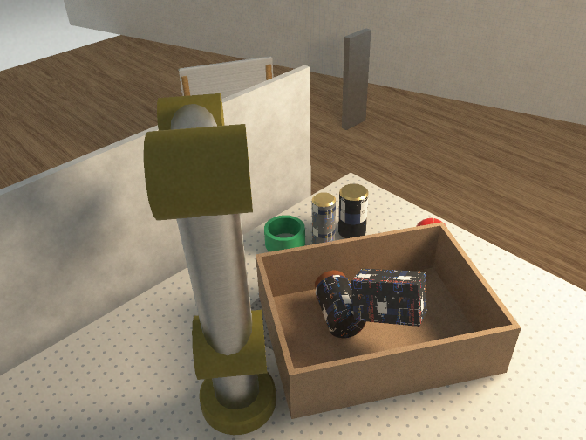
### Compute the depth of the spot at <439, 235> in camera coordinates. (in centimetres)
I'd estimate 118.5 cm.

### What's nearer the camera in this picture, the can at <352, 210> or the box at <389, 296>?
It looks like the box is nearer.

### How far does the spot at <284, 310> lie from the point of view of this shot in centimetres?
Roughly 115.5 cm.

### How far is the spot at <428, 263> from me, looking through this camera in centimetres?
About 123.5 cm from the camera.

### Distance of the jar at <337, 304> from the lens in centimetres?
About 106.8 cm from the camera.

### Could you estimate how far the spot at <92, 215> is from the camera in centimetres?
Roughly 123.7 cm.

